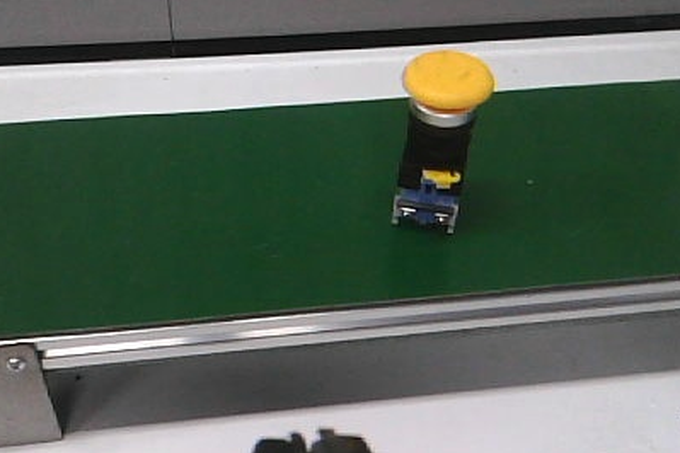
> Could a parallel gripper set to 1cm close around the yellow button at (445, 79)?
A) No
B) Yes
A
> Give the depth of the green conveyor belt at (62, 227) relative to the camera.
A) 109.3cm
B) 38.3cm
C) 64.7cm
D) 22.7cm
B
